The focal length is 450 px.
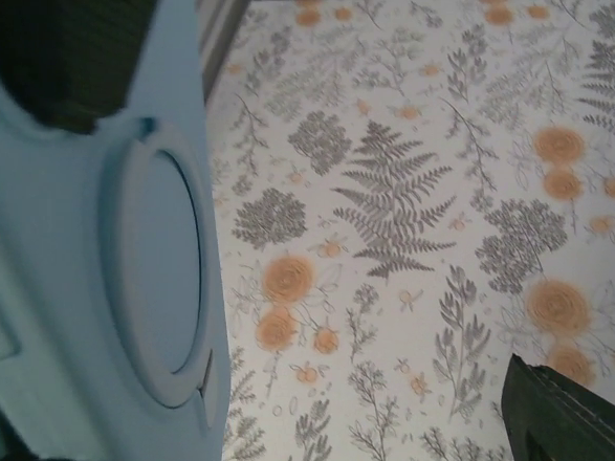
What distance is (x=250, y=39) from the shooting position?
1.659ft

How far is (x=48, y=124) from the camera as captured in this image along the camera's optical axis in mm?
54

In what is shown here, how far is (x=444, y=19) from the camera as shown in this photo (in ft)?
1.529

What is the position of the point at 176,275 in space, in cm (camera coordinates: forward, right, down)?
(9.4, -2.7, 0.9)

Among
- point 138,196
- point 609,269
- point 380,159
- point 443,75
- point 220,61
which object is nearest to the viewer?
point 138,196

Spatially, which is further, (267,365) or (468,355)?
(267,365)

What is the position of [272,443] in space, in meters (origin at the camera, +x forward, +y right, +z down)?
(0.293, -0.022, 0.140)

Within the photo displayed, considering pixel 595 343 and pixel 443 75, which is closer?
pixel 595 343

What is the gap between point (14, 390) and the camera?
0.053 metres

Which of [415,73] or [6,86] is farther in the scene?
[415,73]

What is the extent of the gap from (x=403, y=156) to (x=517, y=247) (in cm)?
12.2

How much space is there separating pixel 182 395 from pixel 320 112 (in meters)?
0.375

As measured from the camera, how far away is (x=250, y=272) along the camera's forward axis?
1.180 ft

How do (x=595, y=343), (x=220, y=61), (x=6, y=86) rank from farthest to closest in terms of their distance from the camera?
(x=220, y=61) → (x=595, y=343) → (x=6, y=86)

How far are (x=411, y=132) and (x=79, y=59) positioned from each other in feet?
1.219

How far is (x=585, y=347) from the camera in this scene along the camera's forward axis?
285mm

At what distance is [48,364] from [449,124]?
395 millimetres

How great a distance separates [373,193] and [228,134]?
0.158m

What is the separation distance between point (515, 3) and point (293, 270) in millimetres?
371

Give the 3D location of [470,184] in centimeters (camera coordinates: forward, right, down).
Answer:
(36.2, 13.5, -3.7)

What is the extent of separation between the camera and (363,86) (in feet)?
1.440

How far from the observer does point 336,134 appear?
0.415 m

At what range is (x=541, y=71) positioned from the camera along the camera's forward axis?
0.409m
